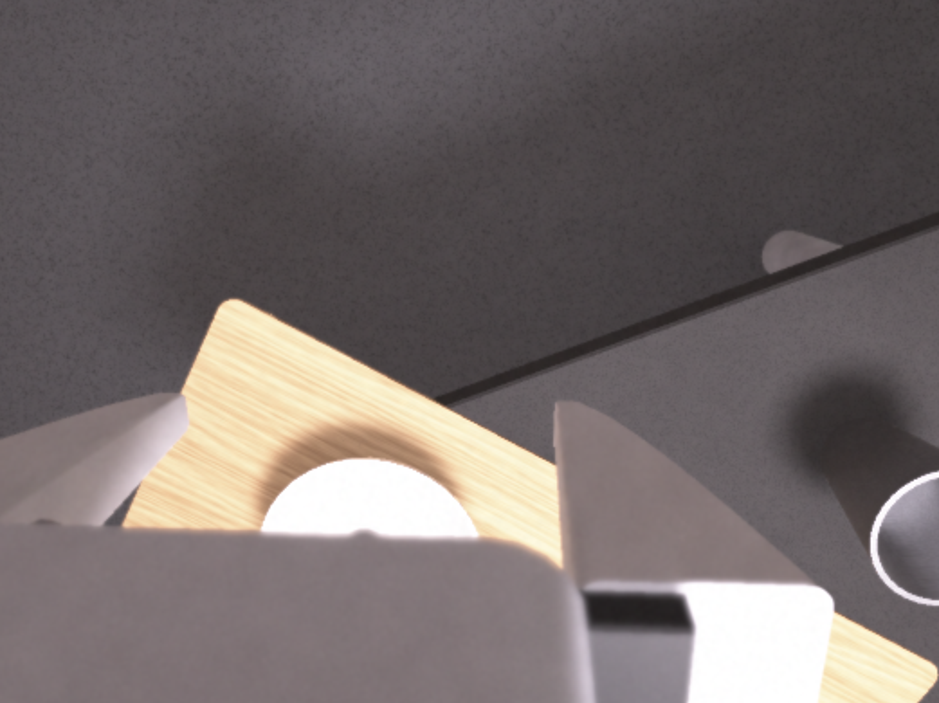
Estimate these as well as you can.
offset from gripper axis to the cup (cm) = right 26.0; down 15.5
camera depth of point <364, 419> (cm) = 39.1
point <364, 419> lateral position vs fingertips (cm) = left 6.8
